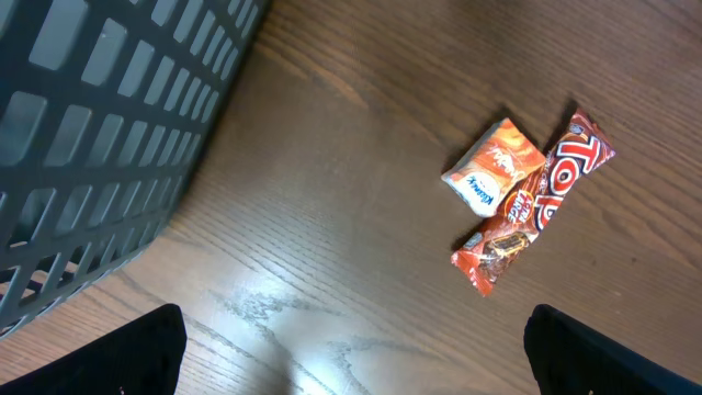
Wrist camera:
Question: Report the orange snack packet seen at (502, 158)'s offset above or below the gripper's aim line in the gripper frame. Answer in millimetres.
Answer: down: 29 mm

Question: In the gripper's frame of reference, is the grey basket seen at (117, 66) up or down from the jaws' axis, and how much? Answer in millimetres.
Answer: up: 57 mm

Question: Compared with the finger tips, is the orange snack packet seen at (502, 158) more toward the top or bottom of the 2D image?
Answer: top

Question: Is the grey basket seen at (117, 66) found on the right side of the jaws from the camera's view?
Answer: no

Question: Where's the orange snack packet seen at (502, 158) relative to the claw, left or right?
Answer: right

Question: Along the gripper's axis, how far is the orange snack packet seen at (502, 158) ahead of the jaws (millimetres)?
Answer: 212 mm

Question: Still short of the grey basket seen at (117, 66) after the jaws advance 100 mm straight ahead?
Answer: no

